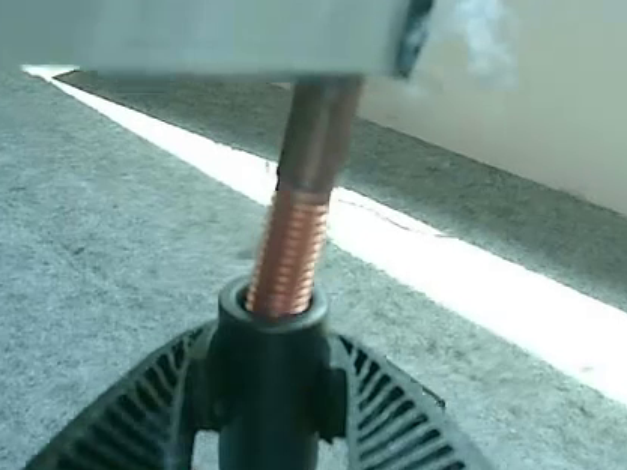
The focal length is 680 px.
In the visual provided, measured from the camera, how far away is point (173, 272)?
0.372 meters

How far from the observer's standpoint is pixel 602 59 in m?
0.448

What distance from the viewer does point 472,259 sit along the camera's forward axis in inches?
16.02

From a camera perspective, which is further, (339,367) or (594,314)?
(594,314)

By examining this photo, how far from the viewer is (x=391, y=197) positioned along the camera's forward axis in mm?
467

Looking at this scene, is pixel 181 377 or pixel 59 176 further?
pixel 59 176

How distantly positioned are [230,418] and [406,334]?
233 millimetres

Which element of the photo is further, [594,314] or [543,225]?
[543,225]

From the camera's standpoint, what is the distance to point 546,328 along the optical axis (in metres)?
0.355

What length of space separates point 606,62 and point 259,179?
0.245 meters

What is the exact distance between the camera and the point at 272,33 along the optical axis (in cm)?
6.7

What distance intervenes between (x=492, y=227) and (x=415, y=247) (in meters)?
0.062

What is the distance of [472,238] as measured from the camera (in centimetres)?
42.8

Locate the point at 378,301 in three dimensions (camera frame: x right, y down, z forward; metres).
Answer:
(0.035, 0.035, 0.363)

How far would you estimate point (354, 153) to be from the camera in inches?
20.68

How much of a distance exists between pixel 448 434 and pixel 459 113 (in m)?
0.464

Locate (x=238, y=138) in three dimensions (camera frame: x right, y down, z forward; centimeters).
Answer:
(-5.9, -7.6, 53.2)

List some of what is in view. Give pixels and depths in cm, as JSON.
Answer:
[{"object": "black sleeve", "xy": [263, 383], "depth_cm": 11.2}]
